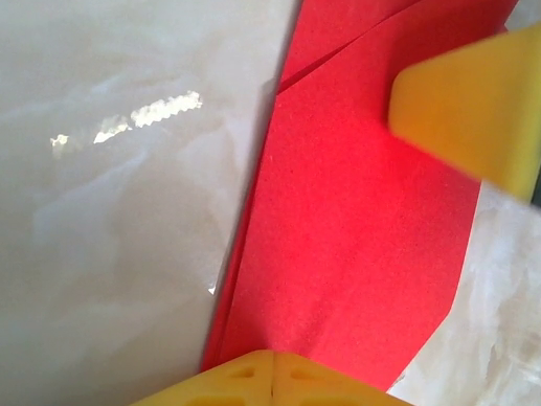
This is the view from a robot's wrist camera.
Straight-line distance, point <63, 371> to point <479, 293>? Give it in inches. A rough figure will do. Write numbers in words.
Six inches

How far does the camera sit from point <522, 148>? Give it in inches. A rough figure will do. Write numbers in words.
Three inches

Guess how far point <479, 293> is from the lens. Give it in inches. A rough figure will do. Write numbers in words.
Six inches

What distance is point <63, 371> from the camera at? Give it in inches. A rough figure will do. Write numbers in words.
Three inches

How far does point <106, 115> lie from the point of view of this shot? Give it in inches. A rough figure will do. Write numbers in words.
Three inches

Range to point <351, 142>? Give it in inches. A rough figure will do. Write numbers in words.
Four inches

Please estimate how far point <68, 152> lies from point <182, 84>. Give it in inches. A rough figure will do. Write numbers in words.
One inch

